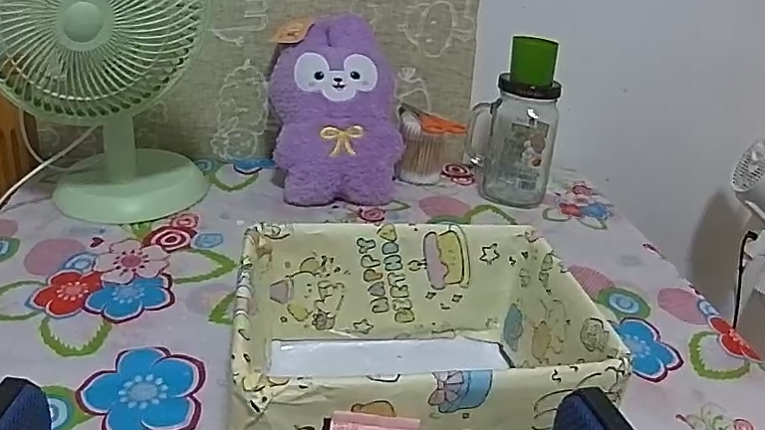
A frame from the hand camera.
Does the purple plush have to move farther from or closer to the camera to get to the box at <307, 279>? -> Closer.
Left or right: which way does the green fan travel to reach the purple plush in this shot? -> Right.
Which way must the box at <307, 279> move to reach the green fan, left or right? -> Left.
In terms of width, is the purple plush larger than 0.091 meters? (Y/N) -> Y.
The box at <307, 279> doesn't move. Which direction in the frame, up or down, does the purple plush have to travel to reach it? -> Down.
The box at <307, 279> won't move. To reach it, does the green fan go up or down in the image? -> Down.
